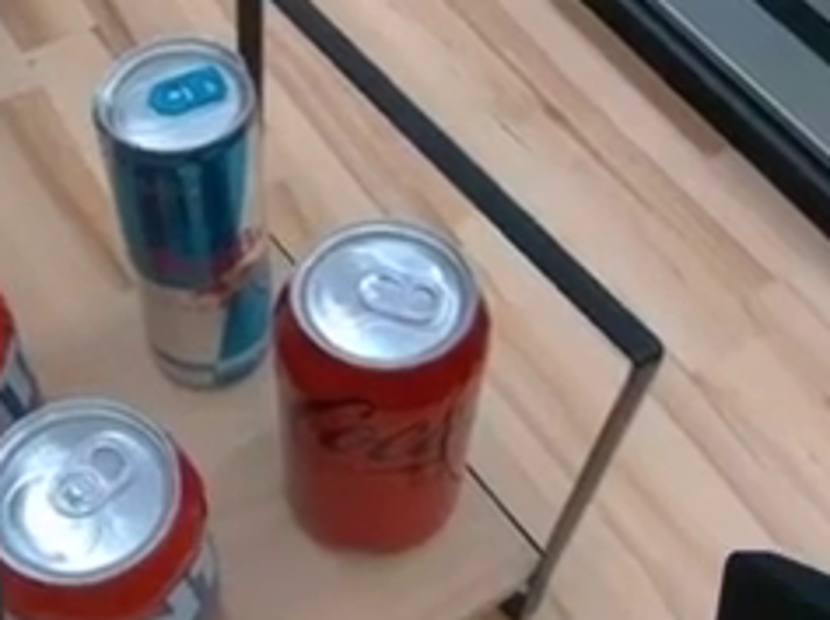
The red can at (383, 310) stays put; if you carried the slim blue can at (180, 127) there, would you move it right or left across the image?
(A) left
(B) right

B

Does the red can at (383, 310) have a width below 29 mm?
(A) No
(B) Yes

A

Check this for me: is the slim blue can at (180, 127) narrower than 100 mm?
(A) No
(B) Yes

B

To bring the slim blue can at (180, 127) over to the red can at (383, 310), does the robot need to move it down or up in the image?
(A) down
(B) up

A

